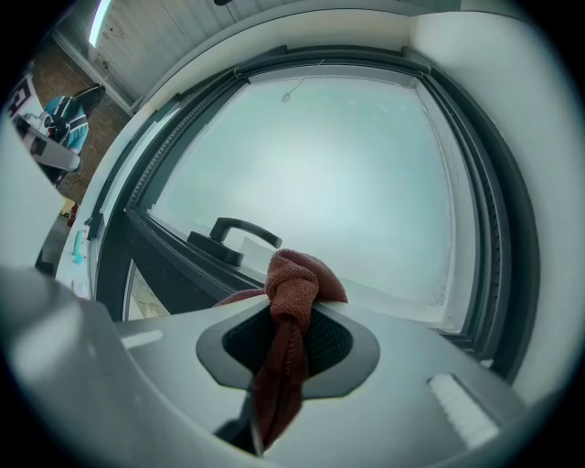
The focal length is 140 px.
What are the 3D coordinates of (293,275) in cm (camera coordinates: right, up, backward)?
(0.0, -3.0, -8.9)

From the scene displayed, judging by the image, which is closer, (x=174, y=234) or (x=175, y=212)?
(x=174, y=234)

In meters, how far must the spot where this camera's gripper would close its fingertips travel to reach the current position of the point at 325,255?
0.103

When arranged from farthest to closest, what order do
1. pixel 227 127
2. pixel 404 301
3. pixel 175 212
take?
1. pixel 227 127
2. pixel 175 212
3. pixel 404 301

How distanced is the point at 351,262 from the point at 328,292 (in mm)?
106

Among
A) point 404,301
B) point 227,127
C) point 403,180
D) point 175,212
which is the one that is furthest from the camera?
point 227,127

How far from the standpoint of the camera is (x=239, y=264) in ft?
0.622

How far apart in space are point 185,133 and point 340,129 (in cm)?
51.7

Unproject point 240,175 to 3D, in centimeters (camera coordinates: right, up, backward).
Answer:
(-11.3, 11.8, -27.6)

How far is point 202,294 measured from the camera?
0.466 ft

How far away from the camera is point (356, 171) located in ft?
0.729

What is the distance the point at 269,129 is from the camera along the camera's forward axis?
0.309 metres

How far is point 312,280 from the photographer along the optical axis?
9.1 centimetres

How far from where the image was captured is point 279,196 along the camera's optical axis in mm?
238

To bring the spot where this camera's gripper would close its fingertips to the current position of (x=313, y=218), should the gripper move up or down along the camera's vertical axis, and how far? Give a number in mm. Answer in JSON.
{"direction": "up", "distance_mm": 71}

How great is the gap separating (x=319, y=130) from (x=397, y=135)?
178mm

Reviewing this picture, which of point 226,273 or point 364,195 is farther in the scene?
point 364,195

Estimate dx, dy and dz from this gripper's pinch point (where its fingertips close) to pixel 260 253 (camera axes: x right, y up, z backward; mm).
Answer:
(-44, 16, -106)

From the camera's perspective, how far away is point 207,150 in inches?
13.86

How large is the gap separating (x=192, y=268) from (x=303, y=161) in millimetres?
255

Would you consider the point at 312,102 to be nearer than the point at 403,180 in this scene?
No

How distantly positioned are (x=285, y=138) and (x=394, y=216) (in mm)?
276

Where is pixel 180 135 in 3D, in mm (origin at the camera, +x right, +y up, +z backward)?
(-401, 338, -350)

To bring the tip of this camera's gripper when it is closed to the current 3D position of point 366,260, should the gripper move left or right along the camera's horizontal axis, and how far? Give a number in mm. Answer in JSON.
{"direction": "right", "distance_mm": 110}

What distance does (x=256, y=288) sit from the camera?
14.1 centimetres

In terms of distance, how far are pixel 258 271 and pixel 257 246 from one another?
0.129ft

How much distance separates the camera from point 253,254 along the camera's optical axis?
0.215 m
